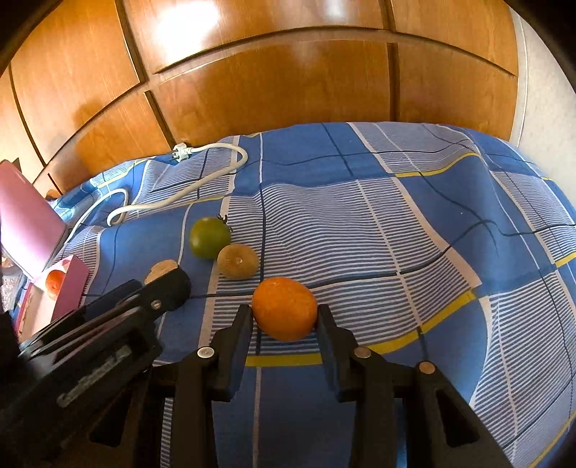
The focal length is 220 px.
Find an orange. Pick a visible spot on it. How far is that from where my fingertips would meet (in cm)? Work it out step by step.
Where the fingertips would meet: at (284, 311), depth ~ 12.9 cm
Orange: at (284, 307), depth ~ 10.5 cm
Ahead = object depth - fingertip depth = 10.5 - 12.9 = -2.4 cm
Right of the fingertips ~ 0.0 cm
Down from the fingertips ~ -0.9 cm
Total distance = sqrt(ahead**2 + right**2 + down**2) = sqrt((-2.4)**2 + 0.0**2 + (-0.9)**2) = 2.6 cm
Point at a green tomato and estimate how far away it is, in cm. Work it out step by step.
Position in the image: (211, 234)
Opposite edges: (210, 217), (210, 258)
Span in pixels = 258 - 217 = 41 px
Real span ~ 3.2 cm
Distance = focal length * real span / span in pixels = 220 * 3.2 / 41 = 17.2 cm
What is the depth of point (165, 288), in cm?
11.0
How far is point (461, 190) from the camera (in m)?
0.151
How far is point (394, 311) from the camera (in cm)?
11.8
